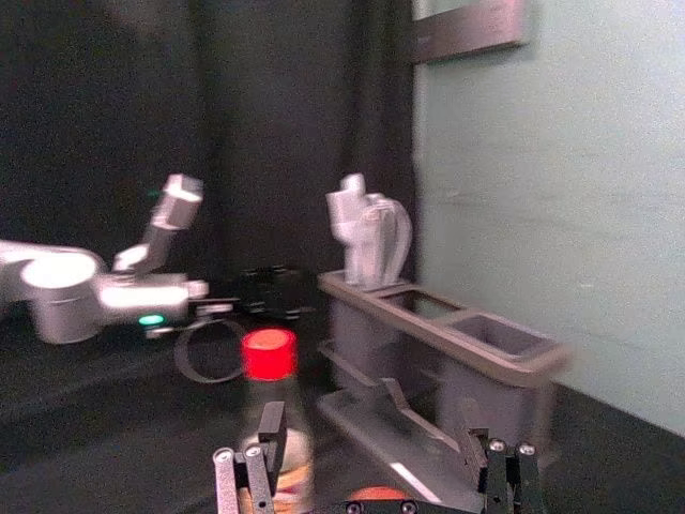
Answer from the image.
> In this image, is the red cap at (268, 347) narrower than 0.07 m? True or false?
True
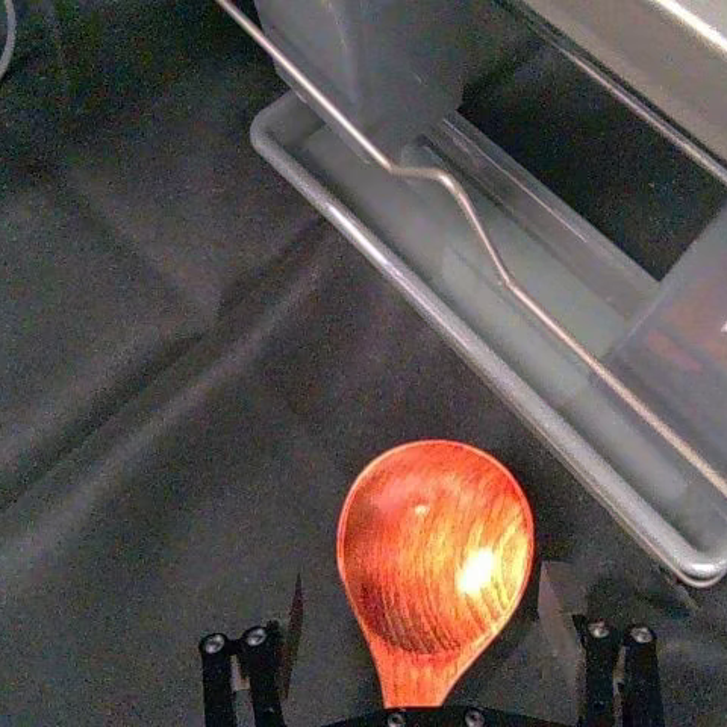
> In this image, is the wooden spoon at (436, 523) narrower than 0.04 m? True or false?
False
